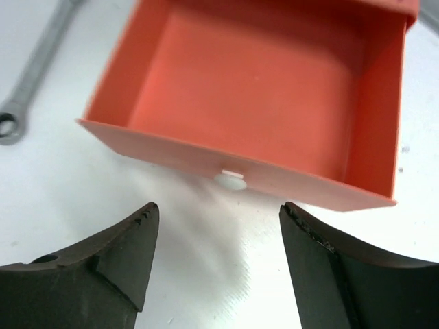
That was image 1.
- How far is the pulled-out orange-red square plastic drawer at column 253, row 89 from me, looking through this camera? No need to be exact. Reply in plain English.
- I'd estimate 23 centimetres.
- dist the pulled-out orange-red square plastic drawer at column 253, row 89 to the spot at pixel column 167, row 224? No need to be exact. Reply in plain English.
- Just about 15 centimetres.
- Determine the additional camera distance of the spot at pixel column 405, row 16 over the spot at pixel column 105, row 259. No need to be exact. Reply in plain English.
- Estimated 10 centimetres.
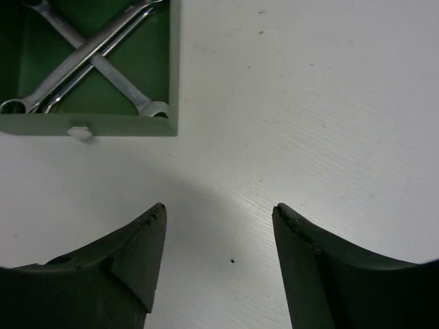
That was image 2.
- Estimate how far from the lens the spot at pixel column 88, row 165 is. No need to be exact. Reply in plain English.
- Maybe 29 centimetres.
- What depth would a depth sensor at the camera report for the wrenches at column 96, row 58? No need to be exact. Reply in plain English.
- Depth: 29 centimetres.
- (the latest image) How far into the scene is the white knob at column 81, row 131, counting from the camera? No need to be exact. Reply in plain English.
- It's 26 centimetres away.
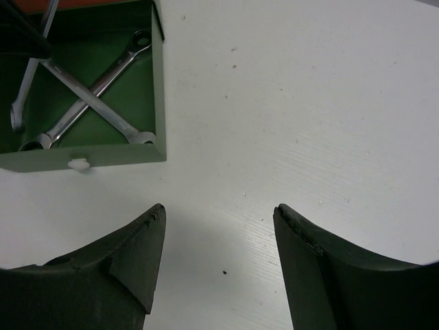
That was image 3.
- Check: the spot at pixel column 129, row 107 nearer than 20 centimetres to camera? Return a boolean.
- False
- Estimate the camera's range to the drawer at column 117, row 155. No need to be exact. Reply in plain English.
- Its depth is about 29 centimetres.
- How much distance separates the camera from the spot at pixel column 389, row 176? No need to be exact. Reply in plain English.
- Approximately 32 centimetres.
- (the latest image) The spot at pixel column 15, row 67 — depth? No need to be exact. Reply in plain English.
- The camera is 33 centimetres from the spot at pixel column 15, row 67.
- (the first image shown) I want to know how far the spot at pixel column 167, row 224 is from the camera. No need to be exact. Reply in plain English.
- Approximately 26 centimetres.
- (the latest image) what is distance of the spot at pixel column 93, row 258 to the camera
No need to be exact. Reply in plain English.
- Around 8 centimetres.
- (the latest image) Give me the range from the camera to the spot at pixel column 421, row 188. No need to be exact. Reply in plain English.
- It's 32 centimetres away.
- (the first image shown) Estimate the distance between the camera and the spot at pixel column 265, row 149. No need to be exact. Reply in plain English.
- It's about 22 centimetres away.
